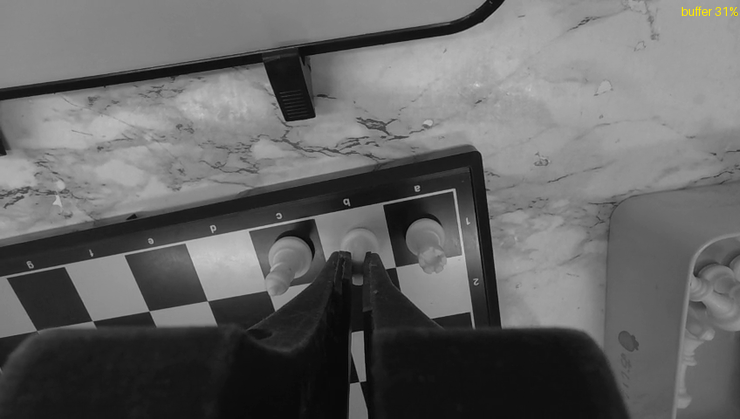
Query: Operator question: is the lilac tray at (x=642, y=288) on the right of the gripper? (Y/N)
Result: Y
